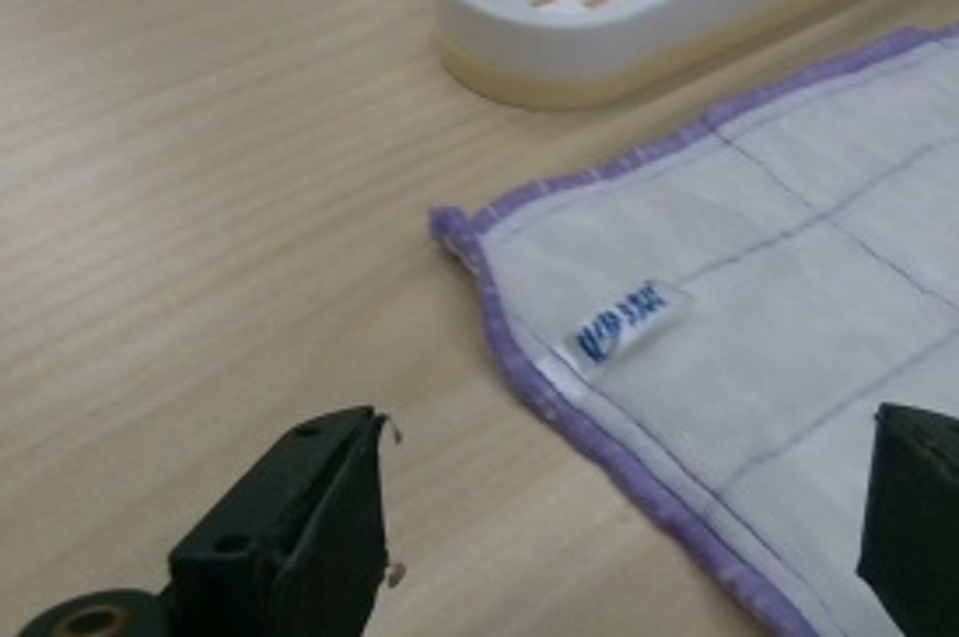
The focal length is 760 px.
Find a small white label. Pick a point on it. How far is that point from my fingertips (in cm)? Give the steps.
Where the fingertips would meet: at (631, 449), depth: about 11.4 cm
Small white label: at (631, 320), depth: about 15.8 cm
Forward = object depth - fingertip depth = 15.8 - 11.4 = 4.4 cm
Right of the fingertips: about 0.4 cm
Down from the fingertips: about -2.4 cm
Total distance = sqrt(forward^2 + right^2 + down^2) = sqrt(4.4^2 + 0.4^2 + (-2.4)^2) = 5.0 cm
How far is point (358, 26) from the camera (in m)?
0.23
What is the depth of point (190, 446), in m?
0.14
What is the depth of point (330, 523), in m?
0.08
